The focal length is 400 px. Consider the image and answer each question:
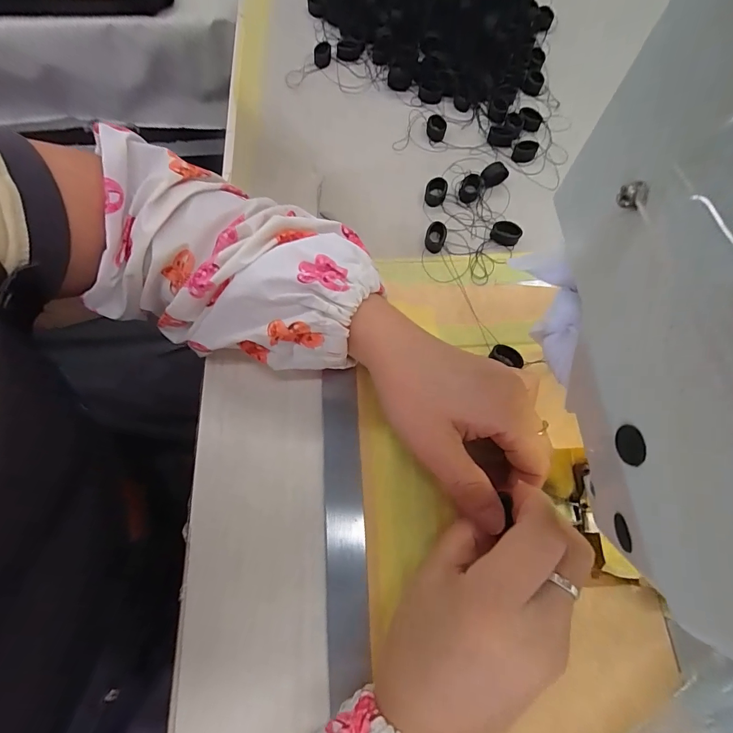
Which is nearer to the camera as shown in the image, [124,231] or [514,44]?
[124,231]

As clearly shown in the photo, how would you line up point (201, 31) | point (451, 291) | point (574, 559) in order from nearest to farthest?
point (574, 559) < point (451, 291) < point (201, 31)

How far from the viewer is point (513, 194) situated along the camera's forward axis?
30.3 cm

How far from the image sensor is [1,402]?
0.191 meters

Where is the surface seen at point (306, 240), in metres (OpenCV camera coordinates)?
(-0.032, -0.066, 0.210)

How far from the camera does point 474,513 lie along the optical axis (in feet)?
0.643

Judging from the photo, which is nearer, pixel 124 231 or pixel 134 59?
pixel 124 231

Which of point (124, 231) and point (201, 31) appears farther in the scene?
point (201, 31)

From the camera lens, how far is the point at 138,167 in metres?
0.224

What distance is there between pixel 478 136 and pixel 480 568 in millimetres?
331

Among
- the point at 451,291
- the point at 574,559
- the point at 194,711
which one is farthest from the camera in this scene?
the point at 451,291

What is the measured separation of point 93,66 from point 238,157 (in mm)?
426

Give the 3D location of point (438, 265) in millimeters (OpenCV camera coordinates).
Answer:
(52, -73, 286)

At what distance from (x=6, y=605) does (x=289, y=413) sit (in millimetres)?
155

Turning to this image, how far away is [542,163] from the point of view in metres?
0.323

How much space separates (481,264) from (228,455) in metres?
0.216

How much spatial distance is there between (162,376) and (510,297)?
0.360 metres

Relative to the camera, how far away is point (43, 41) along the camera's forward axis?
0.528m

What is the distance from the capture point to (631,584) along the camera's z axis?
0.702ft

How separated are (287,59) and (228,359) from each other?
0.925ft

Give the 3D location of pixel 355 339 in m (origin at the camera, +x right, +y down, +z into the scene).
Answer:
(-0.006, -0.014, 0.212)

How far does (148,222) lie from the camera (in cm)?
21.8

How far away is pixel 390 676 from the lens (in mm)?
167
